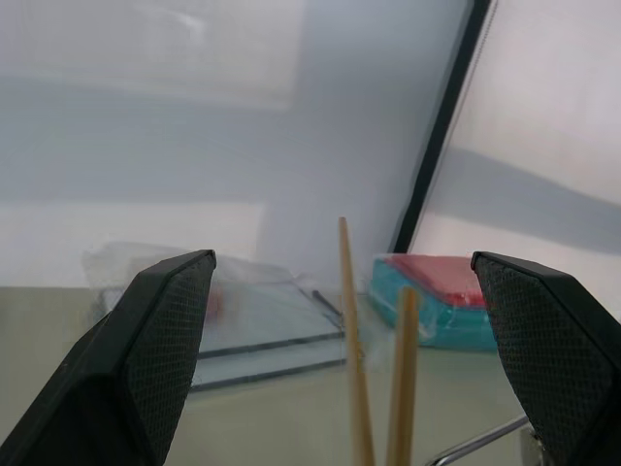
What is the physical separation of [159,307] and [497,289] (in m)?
0.075

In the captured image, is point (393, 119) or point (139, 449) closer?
point (139, 449)

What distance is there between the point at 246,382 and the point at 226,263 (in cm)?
23.4

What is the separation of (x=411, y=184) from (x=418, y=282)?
0.404 m

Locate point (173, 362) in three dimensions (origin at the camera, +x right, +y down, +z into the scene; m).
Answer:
(-0.027, 0.025, 0.074)

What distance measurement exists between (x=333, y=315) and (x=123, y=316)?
48.3 cm

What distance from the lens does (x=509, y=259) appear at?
91mm

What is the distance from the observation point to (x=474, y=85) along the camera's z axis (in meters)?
0.865

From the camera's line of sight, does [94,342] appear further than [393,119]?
No

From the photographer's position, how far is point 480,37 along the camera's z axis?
0.821 meters

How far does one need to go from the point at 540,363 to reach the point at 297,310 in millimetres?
457

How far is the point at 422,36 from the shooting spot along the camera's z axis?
0.779 m

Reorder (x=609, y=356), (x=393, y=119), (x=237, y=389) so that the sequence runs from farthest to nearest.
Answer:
(x=393, y=119), (x=237, y=389), (x=609, y=356)

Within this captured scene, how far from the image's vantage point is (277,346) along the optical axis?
1.432 feet

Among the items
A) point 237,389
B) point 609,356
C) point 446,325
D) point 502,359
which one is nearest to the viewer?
point 609,356

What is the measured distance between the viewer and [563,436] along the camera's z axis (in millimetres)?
68

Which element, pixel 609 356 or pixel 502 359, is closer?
pixel 609 356

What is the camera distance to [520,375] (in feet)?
0.266

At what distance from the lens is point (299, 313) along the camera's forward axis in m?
0.516

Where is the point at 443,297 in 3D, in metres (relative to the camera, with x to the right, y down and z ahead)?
(0.179, 0.086, 0.511)

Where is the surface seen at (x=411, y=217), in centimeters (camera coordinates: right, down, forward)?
(24.2, -3.8, 91.4)

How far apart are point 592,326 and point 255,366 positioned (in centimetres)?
37.4

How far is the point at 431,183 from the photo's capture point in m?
0.906
